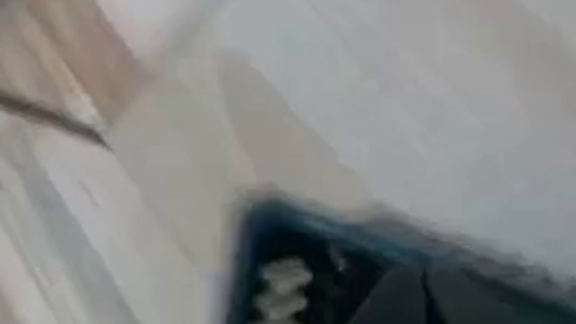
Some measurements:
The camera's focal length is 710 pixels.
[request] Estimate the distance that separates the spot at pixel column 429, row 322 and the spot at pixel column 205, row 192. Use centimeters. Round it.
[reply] 22 cm.
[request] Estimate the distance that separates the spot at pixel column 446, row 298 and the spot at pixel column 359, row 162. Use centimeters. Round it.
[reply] 18 cm.
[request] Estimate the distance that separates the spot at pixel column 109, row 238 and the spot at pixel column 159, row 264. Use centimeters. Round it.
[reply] 3 cm.
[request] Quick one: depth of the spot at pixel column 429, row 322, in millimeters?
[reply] 83 mm.
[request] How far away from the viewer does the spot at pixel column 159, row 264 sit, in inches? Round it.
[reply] 14 in.
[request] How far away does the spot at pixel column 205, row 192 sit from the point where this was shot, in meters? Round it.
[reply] 0.30 m.
